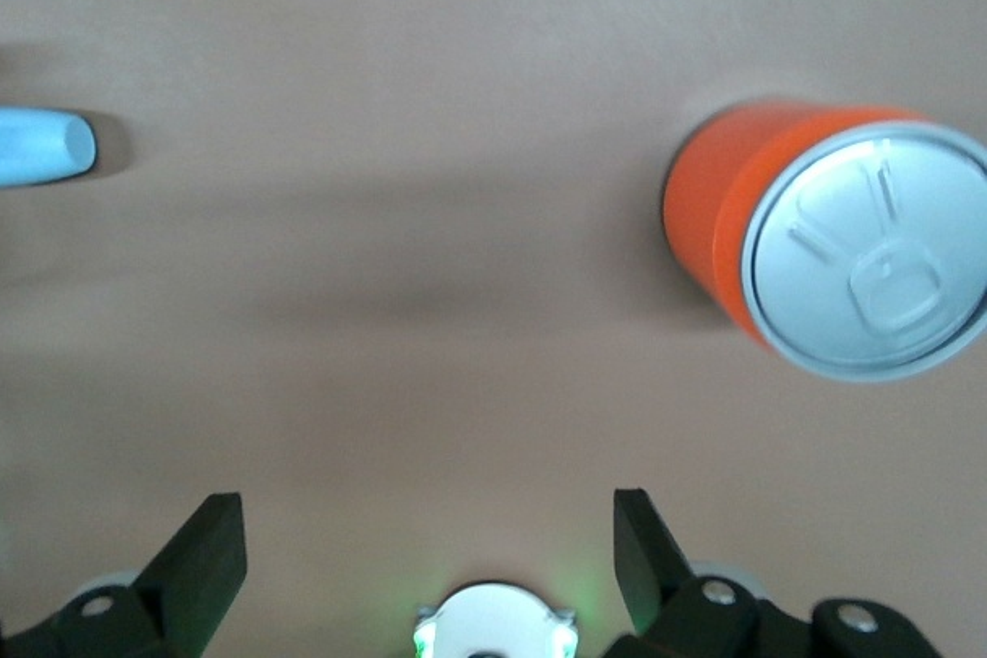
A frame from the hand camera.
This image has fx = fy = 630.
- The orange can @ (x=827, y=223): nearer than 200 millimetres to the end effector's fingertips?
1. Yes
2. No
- 2
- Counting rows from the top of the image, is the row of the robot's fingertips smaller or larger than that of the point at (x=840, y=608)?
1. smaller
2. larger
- 1
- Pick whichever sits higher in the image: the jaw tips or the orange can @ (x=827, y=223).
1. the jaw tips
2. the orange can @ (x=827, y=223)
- 2
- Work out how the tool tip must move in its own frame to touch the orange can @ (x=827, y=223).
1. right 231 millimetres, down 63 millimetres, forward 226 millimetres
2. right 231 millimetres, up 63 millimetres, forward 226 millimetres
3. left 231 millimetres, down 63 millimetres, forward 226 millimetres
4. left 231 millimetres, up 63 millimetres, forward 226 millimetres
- 2
